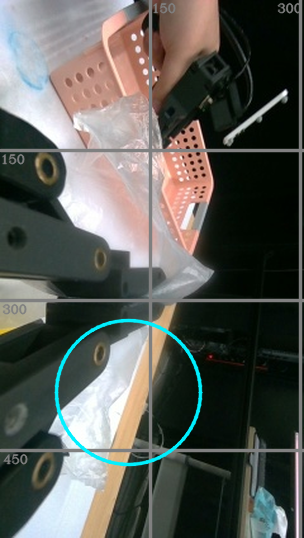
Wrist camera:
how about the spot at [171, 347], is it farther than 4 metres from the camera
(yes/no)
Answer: No
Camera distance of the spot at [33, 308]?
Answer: 0.27 metres
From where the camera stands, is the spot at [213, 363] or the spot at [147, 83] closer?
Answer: The spot at [147, 83]
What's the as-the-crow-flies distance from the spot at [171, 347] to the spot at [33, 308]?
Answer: 1.82 metres
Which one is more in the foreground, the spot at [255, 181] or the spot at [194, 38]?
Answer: The spot at [194, 38]
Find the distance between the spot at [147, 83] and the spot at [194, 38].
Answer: 0.19 metres
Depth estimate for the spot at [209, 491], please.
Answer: 1.34 metres
